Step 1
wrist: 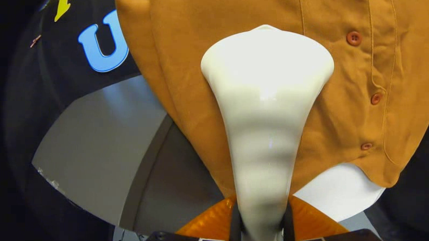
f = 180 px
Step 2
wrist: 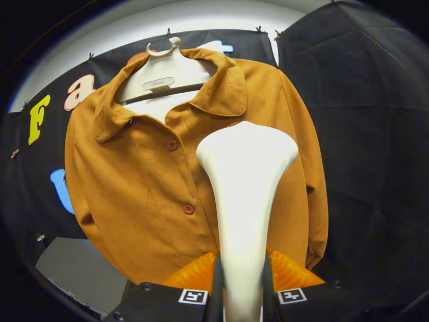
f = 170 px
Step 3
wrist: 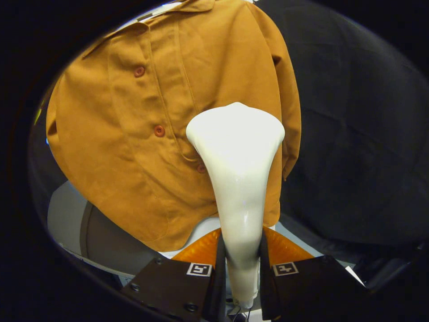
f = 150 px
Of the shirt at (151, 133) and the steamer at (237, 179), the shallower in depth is the steamer.
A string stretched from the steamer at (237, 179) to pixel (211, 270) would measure 7.5 cm.
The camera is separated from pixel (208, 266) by 6.6 cm.
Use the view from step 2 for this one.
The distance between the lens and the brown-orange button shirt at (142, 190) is 21.5 cm.
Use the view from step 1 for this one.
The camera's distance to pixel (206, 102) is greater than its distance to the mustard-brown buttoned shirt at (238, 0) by 5.0 cm.
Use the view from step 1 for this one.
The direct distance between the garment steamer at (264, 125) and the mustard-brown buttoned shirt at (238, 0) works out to 11.3 cm.
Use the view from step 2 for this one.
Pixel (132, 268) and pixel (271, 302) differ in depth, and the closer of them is pixel (271, 302).
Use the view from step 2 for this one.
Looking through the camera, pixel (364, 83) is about 36.8 cm away.
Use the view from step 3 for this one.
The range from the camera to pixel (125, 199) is 18.9 cm.
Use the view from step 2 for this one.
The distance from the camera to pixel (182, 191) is 21.1 cm.
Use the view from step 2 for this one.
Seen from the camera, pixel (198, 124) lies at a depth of 21.5 cm.
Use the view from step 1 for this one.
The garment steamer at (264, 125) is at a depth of 10.7 cm.
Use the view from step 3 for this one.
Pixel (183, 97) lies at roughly 15.0 cm from the camera.
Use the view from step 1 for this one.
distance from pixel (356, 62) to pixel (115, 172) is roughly 25.0 cm
